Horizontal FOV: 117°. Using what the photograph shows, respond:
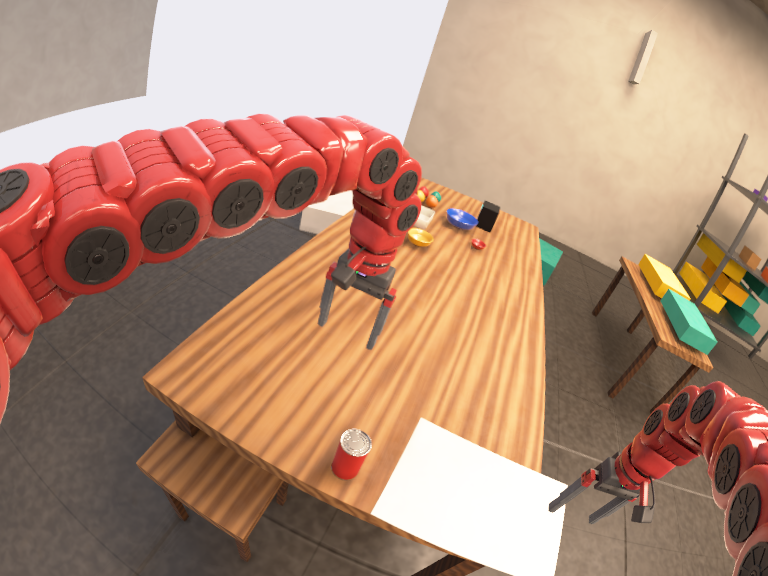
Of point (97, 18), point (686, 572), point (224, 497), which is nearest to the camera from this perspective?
point (224, 497)

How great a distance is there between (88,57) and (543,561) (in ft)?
26.119

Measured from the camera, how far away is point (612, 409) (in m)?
2.206

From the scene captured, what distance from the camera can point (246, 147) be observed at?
0.273m

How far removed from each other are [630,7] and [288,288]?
4.857m

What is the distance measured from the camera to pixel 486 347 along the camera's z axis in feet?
3.989

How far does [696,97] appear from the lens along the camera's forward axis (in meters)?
3.016

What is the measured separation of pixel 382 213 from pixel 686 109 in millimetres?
5005

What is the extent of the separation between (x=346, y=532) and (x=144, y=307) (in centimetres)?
161.1

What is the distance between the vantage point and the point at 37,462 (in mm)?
965

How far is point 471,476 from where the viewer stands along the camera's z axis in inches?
31.39

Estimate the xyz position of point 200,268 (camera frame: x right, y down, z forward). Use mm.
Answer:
(-1209, -128, 2273)

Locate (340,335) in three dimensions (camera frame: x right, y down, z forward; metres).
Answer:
(-0.127, 0.138, 1.083)

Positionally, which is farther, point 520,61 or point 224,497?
point 520,61

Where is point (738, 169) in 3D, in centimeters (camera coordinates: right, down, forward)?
(458.1, -153.1, 313.9)

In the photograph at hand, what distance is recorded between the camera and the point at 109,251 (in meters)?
0.203

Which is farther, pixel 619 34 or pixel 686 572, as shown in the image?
pixel 619 34

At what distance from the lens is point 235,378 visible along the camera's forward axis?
855 millimetres

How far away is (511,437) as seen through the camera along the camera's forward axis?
36.49 inches

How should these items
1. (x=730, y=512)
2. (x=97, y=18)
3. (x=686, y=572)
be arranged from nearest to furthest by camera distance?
1. (x=730, y=512)
2. (x=686, y=572)
3. (x=97, y=18)

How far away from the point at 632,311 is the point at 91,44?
354.51 inches

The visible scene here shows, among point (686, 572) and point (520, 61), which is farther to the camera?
point (520, 61)

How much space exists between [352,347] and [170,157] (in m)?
0.870
